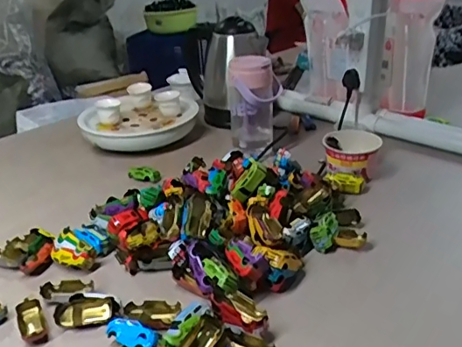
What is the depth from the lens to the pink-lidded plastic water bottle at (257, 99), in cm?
93.2
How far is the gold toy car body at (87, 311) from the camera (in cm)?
57.5
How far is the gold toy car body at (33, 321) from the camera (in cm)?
57.1
